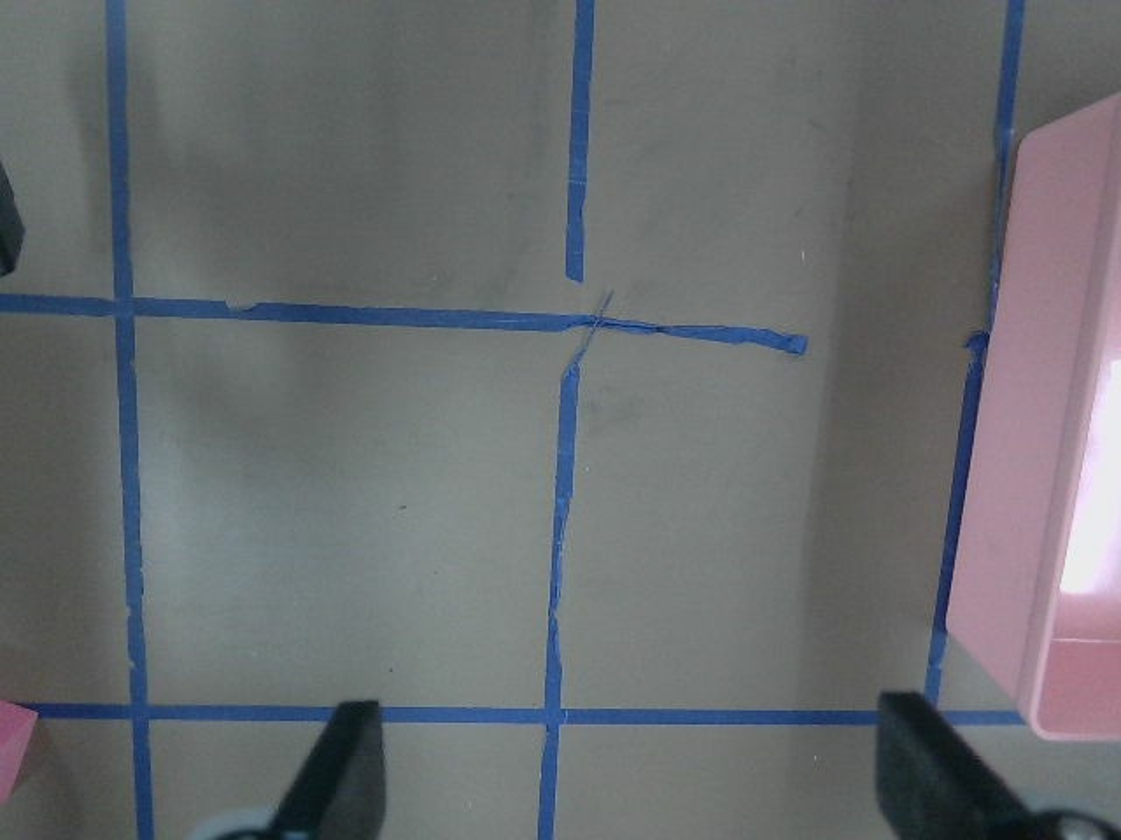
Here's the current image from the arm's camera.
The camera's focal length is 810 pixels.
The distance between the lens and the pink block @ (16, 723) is 459 millimeters.
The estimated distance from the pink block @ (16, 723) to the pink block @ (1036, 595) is 557 millimeters.
